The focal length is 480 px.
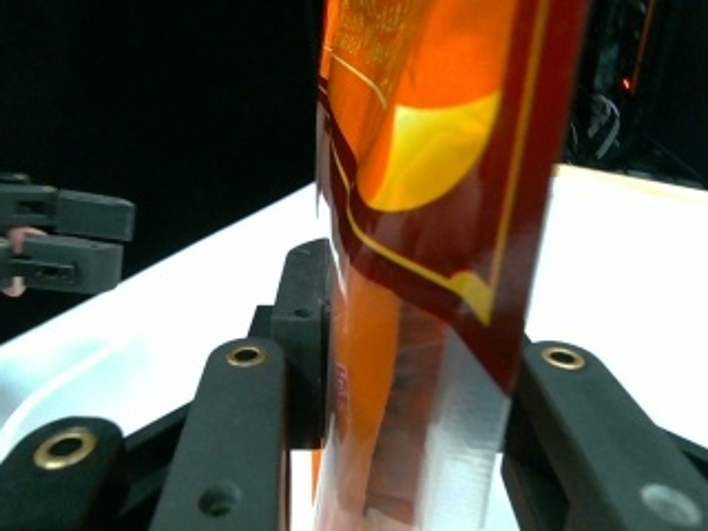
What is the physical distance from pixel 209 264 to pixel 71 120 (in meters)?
0.66

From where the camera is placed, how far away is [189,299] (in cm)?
35.2

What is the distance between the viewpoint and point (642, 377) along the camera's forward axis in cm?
24.9

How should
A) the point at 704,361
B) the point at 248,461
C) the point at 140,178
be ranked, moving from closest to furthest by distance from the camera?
the point at 248,461
the point at 704,361
the point at 140,178

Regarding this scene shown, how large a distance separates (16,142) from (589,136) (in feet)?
5.52

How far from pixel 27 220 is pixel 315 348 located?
0.24 meters

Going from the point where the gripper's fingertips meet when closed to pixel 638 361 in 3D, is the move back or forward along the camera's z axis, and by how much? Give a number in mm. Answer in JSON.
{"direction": "forward", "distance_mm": 146}

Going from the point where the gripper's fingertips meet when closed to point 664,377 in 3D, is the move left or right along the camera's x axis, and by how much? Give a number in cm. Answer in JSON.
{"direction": "right", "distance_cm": 15.2}

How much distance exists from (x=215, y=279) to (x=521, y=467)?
326 mm

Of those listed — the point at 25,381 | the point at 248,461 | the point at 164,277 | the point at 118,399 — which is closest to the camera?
the point at 248,461

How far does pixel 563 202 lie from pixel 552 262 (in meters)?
0.09

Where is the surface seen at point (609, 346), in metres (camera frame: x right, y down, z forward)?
(0.140, 0.044, 0.269)

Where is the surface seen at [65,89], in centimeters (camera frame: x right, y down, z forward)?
(-51.7, -31.5, 83.5)

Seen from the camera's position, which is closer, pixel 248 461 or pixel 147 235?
pixel 248 461

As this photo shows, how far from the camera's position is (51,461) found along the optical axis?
2.13 inches

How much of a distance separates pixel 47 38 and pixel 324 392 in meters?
0.97

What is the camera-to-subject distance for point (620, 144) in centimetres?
177.1

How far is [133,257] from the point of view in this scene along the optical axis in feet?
3.27

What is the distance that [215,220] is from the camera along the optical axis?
1.13m

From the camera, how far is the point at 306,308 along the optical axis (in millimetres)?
85

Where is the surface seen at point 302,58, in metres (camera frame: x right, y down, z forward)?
(-0.135, -0.536, 1.237)

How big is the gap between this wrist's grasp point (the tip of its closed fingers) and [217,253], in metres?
0.32

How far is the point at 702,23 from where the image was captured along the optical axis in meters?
1.45

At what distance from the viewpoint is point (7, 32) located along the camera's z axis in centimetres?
75.8

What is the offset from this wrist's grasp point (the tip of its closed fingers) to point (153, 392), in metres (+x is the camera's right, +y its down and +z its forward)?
(-0.085, 0.045, 0.078)

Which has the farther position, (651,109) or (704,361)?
(651,109)

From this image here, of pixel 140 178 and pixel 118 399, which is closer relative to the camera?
pixel 118 399
